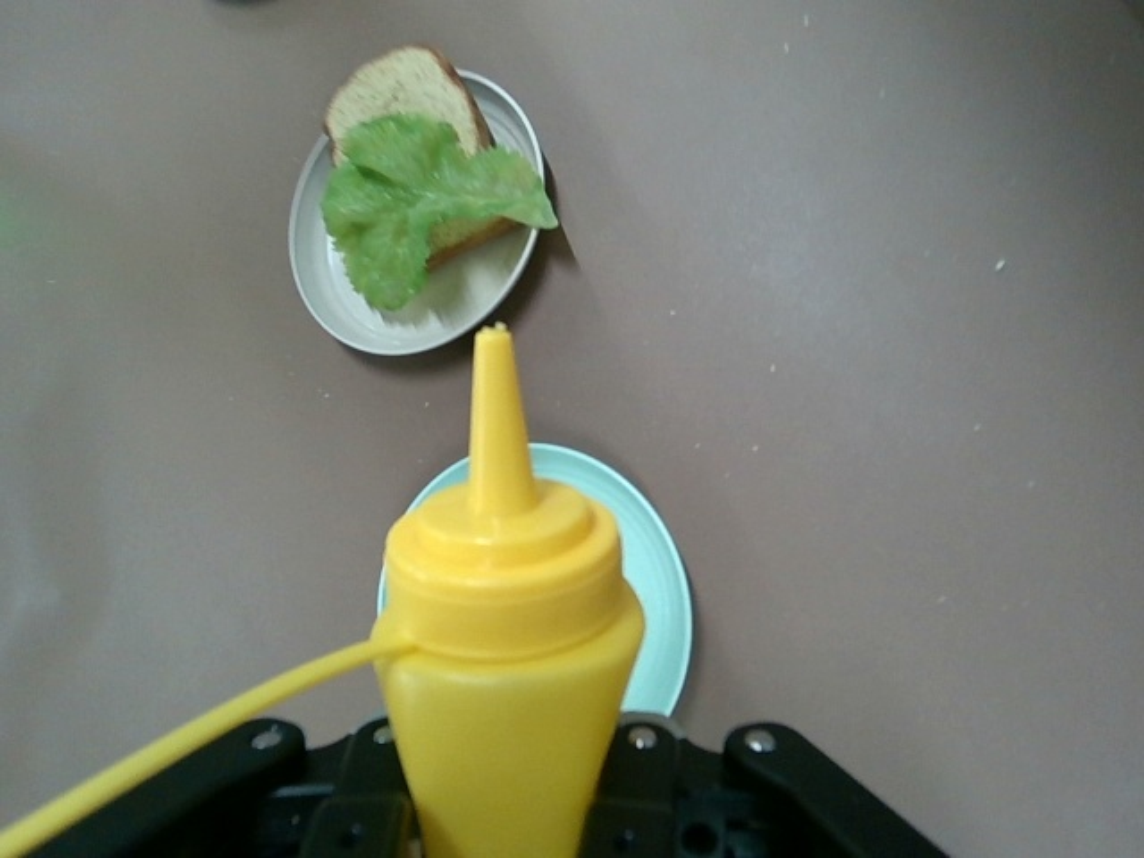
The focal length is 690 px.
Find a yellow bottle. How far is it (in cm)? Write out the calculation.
Location: (510, 617)
Endpoints: (386, 591), (631, 591)
Apparent size = 631 - 386 = 245 px
Physical size ~ 3.6 cm
Depth = focal length * physical size / apparent size = 690 * 3.6 / 245 = 10.1 cm
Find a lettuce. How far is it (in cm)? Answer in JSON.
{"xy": [406, 179], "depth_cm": 44.1}
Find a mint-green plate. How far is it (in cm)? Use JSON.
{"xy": [653, 567], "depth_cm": 39.0}
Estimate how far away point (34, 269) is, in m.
0.635
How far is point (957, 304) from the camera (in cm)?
36.2
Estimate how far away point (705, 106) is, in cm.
42.5
